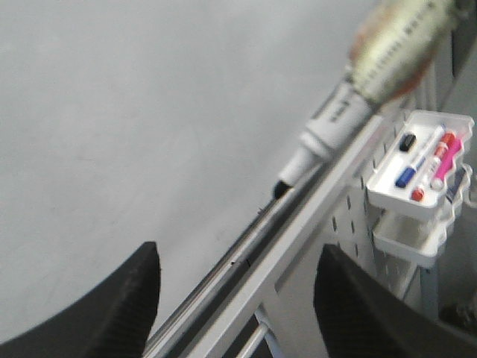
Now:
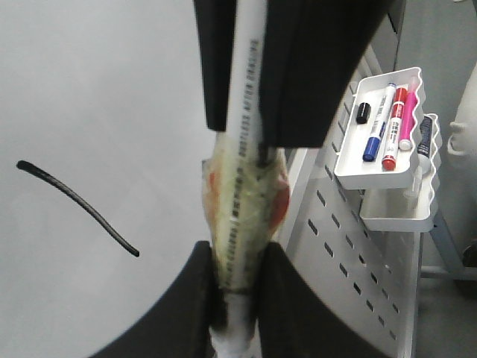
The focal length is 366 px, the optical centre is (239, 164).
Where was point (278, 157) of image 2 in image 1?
moved
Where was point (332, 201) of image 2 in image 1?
[355, 209]
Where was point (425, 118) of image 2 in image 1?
[461, 168]
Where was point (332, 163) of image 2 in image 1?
[367, 177]
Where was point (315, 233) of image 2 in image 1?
[334, 230]
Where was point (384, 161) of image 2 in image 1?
[413, 191]
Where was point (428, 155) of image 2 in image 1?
[451, 201]
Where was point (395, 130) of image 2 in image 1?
[432, 169]
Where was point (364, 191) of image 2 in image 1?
[383, 211]
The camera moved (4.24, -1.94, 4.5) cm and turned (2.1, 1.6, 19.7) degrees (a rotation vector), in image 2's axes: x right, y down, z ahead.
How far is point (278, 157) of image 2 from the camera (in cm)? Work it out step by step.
Same point in image 1: it moved, so can't triangulate
Depth by eye ≈ 9.6 cm
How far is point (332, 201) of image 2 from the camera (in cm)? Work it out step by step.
Same point in image 1: (355, 209)
Lens distortion: small
With the camera's turn undone = (355, 209) rotated by (-2.1, -1.6, -19.7) degrees = (355, 182)
Disparity in x = 355 − 332 = 23 px
Pixels from centre = 355 − 239 = 116 px
Depth = (focal length × move right − pixels from centre × move ahead) ÷ disparity = (366 × 4.24 − 116 × 4.5) ÷ 23 = (1551.84 − 522) ÷ 23 = 1029.84 ÷ 23 = 44.8 cm
